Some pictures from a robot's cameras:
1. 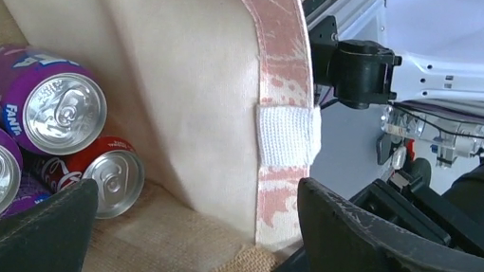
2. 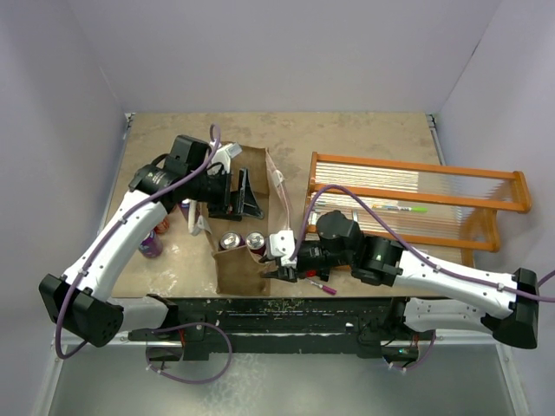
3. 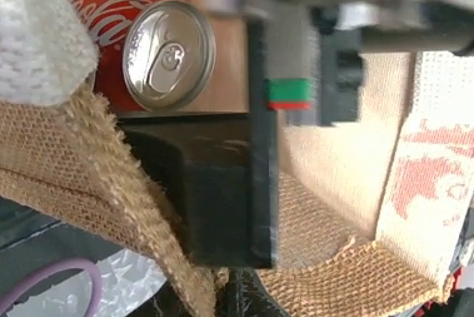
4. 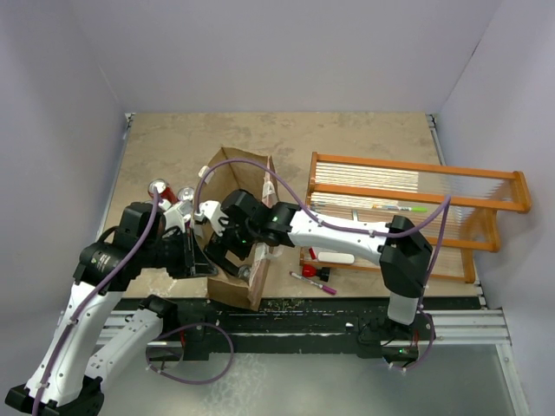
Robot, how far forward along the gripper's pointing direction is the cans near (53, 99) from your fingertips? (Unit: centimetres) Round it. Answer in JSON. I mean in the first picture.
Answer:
{"estimate_cm": 8}
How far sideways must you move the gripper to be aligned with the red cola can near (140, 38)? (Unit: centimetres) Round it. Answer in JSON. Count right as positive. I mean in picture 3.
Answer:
{"right_cm": -4}
